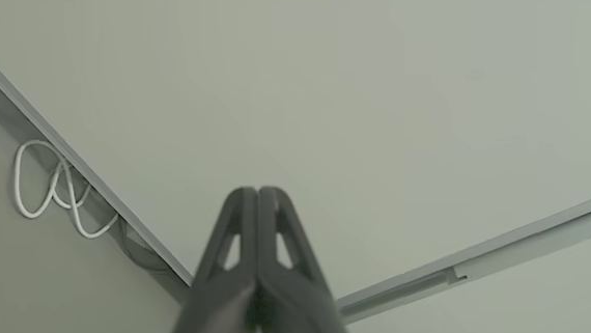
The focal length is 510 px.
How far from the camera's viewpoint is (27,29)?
676 millimetres

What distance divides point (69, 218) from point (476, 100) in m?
0.66

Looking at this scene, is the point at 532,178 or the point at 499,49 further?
the point at 532,178

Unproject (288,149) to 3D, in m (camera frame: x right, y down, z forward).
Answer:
(-0.010, -0.026, 0.781)

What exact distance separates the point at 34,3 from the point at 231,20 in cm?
26.5

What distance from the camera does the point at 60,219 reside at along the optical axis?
79.4 centimetres

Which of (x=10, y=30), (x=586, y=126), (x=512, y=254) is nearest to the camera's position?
(x=10, y=30)

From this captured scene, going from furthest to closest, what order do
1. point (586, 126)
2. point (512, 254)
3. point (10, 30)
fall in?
point (512, 254) > point (586, 126) > point (10, 30)

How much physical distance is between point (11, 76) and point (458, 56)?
0.64 metres

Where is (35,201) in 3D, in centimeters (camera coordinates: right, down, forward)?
(-40.0, 5.4, 76.2)

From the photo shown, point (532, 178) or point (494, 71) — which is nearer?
point (494, 71)

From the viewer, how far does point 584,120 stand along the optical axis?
759 mm

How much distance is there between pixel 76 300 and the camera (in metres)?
0.75

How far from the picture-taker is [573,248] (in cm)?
88.7

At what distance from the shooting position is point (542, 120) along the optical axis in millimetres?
759

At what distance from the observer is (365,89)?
73.1 centimetres

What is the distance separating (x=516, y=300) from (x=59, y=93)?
2.837 feet

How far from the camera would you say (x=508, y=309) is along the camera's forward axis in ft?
3.16

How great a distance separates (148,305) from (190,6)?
528 millimetres

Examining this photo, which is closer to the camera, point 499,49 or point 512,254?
point 499,49

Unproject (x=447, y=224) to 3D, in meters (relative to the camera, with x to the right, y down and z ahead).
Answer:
(0.255, 0.097, 0.861)

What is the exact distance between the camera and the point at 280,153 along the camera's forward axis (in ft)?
2.58

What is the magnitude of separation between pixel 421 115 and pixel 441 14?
0.490 feet
